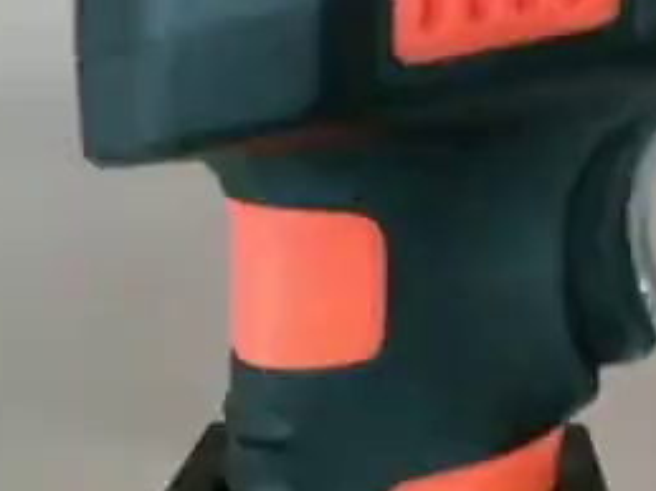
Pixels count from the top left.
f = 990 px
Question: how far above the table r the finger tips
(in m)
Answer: 0.262m

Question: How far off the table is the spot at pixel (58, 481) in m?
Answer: 0.000m

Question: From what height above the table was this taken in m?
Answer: 0.402m

